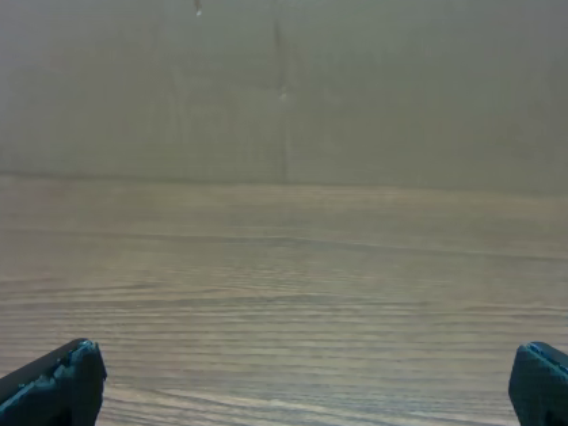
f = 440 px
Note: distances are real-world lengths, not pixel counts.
| the spot at pixel (255, 220) → the spot at pixel (431, 164) length | 10.0 inches |
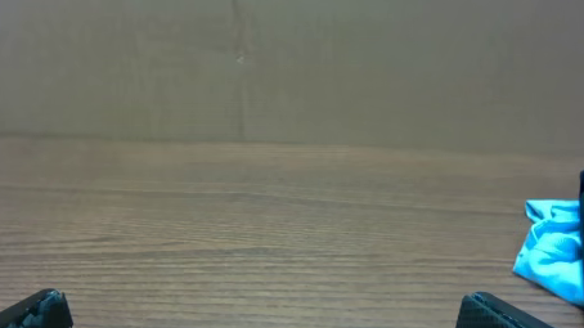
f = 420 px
| the spot at pixel (502, 257) → the spot at pixel (80, 143) length | 23.5 inches |
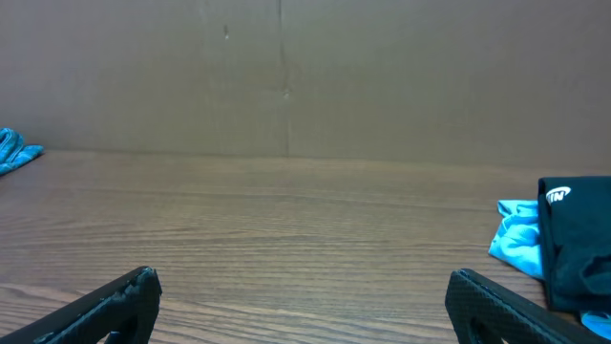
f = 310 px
| the spot at pixel (124, 282) → the spot at pixel (338, 154) length | 22.4 inches |
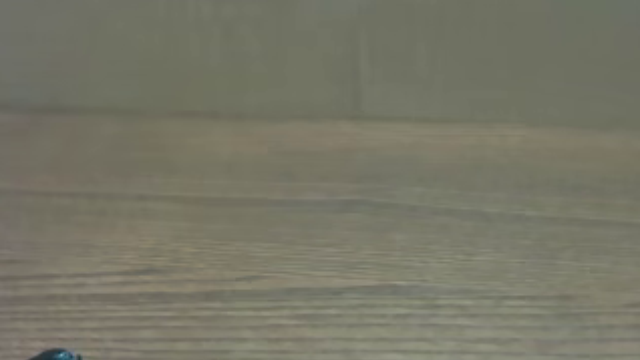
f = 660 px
| the spot at pixel (556, 182) → the spot at pixel (463, 322) length | 7.4 inches |
